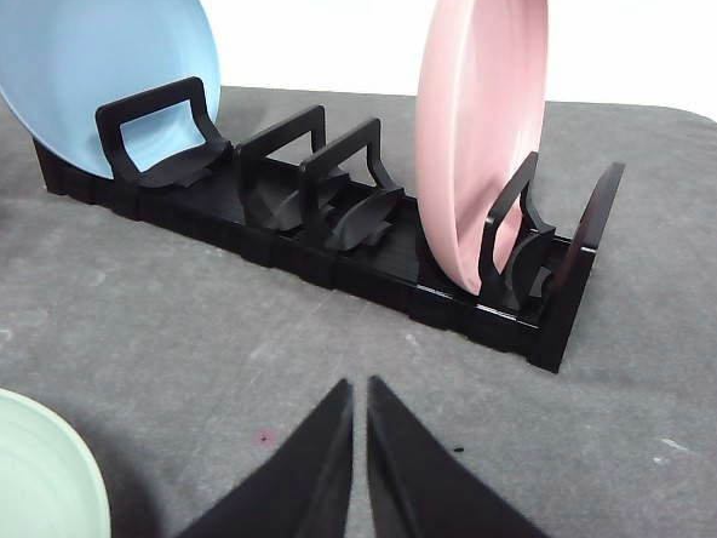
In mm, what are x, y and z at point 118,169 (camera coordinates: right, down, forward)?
(-173, -72, 395)

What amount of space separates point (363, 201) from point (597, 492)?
22.9cm

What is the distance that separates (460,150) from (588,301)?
0.127m

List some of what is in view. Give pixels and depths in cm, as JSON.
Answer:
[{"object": "pink plate", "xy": [481, 121], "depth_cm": 35.0}, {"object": "black dish rack", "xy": [325, 235], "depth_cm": 34.5}, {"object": "blue plate", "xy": [87, 67], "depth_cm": 41.2}]

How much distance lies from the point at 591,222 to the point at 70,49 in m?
0.375

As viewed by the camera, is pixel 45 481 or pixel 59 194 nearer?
pixel 45 481

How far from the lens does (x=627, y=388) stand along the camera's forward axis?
29.0 cm

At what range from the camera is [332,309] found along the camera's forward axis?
1.089 feet

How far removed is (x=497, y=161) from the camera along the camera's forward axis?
37.9cm

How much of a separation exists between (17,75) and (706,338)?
463mm

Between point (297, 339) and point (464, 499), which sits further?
point (297, 339)

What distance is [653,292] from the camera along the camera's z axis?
1.189 feet

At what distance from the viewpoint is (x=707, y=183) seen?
0.509 metres

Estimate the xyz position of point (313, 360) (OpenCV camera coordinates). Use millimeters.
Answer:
(-24, 49, 296)

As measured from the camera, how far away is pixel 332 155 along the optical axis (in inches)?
13.67

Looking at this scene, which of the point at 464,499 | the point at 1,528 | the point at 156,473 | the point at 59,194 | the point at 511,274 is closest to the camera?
the point at 464,499

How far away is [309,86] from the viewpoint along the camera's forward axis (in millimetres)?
690

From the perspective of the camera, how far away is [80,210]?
412 millimetres
